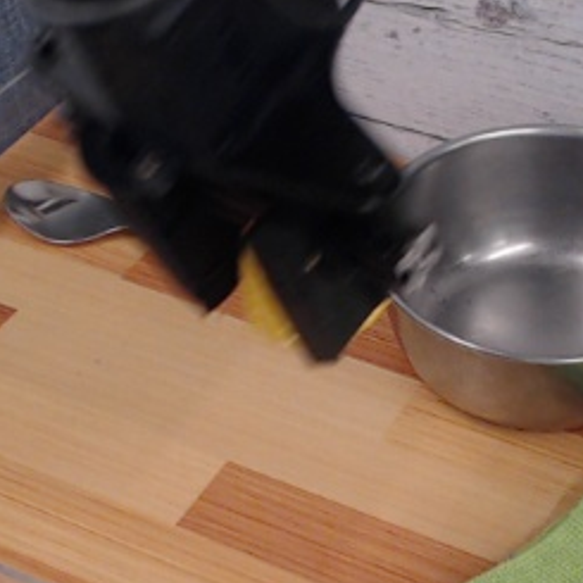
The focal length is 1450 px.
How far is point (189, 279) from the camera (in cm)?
35.1
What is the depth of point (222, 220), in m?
0.352
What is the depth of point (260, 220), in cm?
31.5
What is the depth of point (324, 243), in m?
0.300
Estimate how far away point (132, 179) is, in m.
0.321
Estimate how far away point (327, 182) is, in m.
0.281
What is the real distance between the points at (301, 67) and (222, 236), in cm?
6.6
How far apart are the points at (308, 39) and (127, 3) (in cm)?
5.4
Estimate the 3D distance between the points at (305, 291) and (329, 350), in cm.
2.8
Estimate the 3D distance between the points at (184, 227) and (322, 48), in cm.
6.2
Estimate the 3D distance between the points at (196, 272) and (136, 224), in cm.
2.2
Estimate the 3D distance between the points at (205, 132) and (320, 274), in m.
0.039
